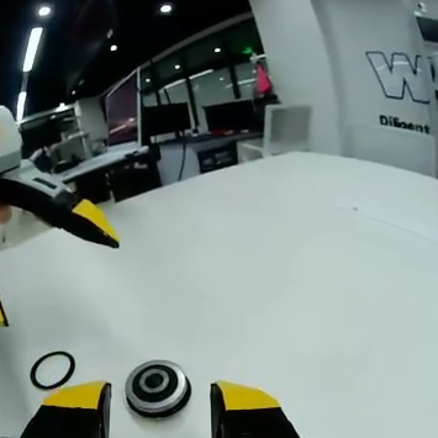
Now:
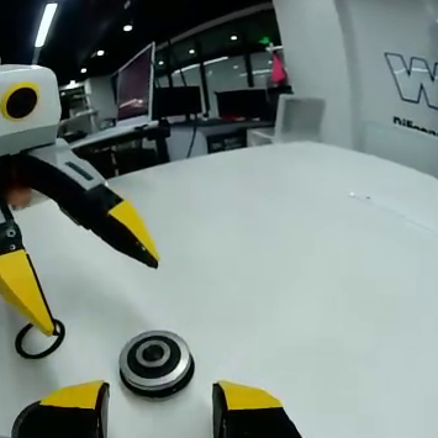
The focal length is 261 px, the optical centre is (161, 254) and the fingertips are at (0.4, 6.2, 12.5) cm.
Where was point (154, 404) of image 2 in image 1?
[157, 423]
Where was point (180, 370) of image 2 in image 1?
[178, 393]
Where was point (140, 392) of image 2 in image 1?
[144, 414]
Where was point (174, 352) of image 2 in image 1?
[172, 378]
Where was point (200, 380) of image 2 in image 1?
[196, 401]
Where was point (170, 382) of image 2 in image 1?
[170, 404]
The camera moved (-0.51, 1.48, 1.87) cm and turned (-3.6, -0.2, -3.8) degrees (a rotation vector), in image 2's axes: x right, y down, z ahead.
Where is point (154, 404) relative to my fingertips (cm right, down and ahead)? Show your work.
Same point in image 1: (157, 423)
Lens distortion: too large to triangulate
Depth ≈ 13.3 cm
Right of the camera ≈ -0.4 cm
Down from the camera ≈ 8.7 cm
Offset = (right, down, depth) − fingertips = (-0.4, 8.7, 13.3) − (0.4, 6.2, 12.5) = (-0.8, 2.5, 0.8) cm
Between the fingers? no
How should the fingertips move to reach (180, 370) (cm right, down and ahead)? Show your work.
Same point in image 1: (178, 393)
Lens distortion: too large to triangulate
Depth ≈ 13.3 cm
Right of the camera ≈ 1.1 cm
Down from the camera ≈ 6.4 cm
Offset = (right, down, depth) − fingertips = (1.1, 6.4, 13.3) − (0.4, 6.2, 12.5) = (0.7, 0.2, 0.8) cm
Between the fingers? maybe
